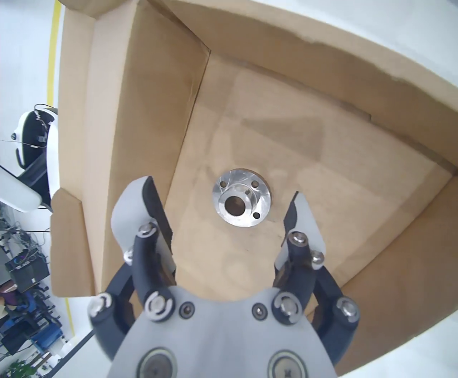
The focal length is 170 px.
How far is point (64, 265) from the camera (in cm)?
23.0
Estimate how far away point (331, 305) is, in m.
0.066
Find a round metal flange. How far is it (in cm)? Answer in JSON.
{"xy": [240, 202], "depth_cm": 14.7}
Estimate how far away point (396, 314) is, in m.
0.100
